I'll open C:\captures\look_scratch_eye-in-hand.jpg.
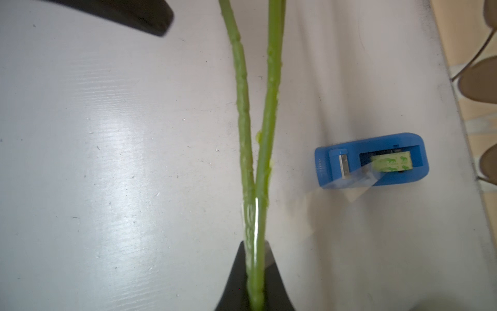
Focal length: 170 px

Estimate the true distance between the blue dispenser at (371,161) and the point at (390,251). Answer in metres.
0.129 metres

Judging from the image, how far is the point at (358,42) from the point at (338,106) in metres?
0.104 metres

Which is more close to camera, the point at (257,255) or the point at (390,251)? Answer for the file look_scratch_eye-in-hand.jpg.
The point at (257,255)

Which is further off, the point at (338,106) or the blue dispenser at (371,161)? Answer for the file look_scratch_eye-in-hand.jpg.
The point at (338,106)

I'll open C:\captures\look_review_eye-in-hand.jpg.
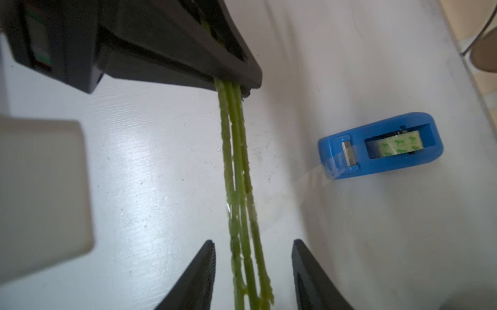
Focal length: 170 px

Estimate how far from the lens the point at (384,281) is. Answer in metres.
0.209 metres

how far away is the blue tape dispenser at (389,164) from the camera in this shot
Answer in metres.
0.187 metres

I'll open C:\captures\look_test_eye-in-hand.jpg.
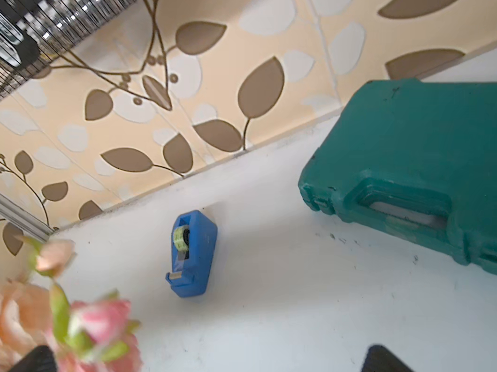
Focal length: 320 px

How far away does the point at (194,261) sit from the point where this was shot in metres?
0.457 metres

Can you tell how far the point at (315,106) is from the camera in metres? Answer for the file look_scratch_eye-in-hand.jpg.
0.240 metres

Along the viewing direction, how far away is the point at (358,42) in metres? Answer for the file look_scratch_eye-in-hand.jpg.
0.263 metres

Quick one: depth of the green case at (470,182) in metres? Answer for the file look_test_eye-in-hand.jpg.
0.315 metres

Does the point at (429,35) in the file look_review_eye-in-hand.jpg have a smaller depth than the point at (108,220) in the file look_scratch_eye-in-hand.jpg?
No

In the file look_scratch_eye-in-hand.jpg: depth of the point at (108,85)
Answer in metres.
0.206 metres

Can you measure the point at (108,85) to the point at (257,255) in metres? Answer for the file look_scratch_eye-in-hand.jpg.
0.247 metres

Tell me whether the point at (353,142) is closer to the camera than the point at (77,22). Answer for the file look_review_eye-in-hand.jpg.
No

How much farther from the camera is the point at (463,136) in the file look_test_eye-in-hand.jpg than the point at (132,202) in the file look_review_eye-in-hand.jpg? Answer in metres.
0.138 metres

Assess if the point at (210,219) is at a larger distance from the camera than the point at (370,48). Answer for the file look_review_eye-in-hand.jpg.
No

